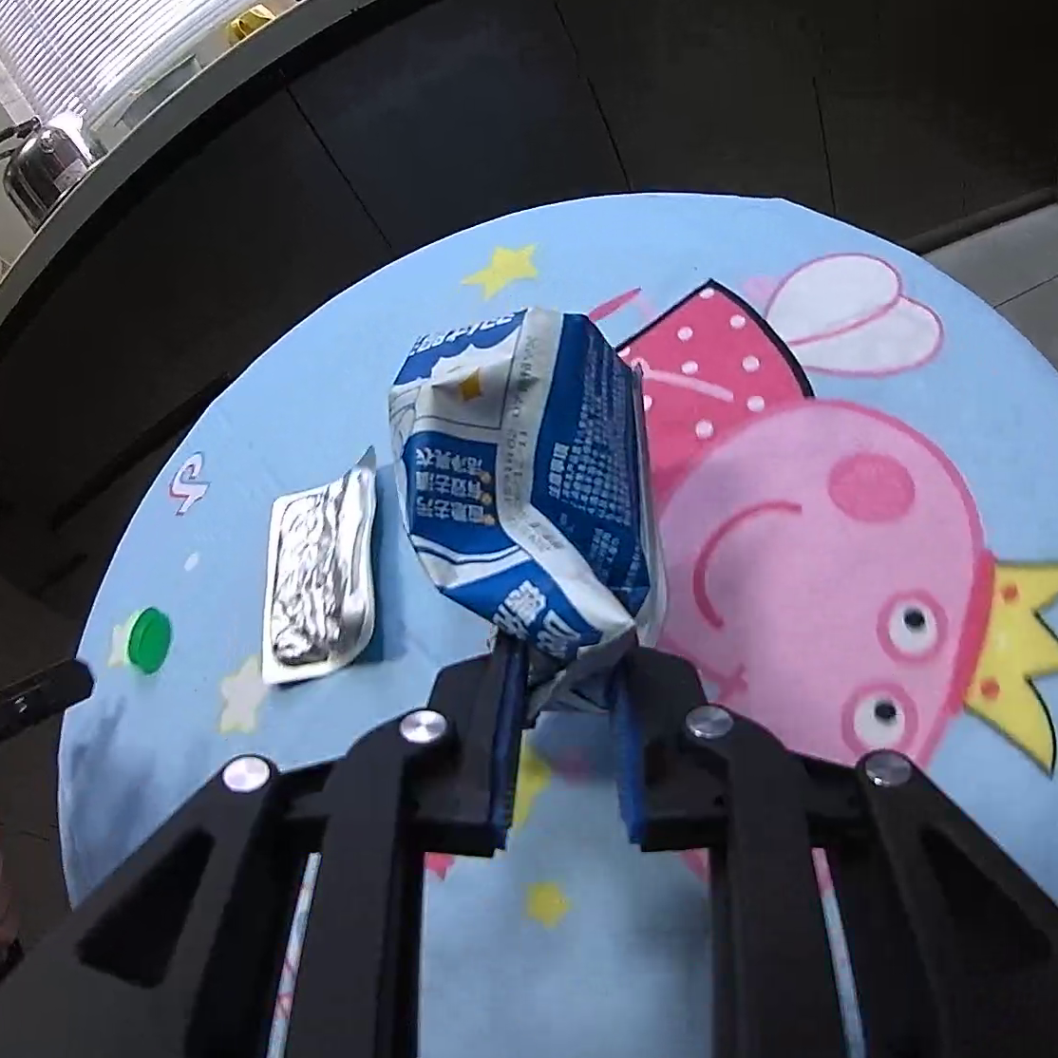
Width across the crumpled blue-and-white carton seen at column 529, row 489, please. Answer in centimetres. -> around 5.6 centimetres
